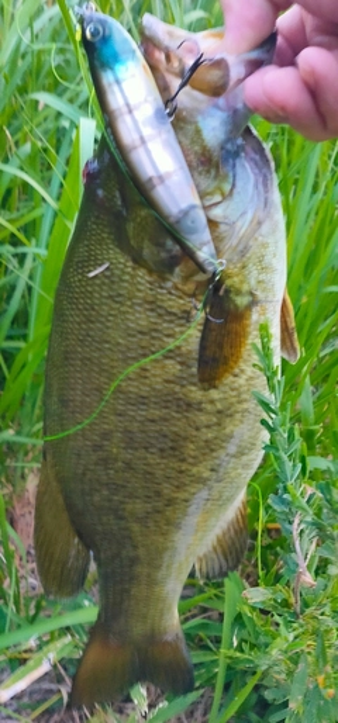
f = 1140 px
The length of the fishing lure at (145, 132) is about 13.0 cm.
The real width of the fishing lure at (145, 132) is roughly 2.4 cm.
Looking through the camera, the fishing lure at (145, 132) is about 50.3 cm away.
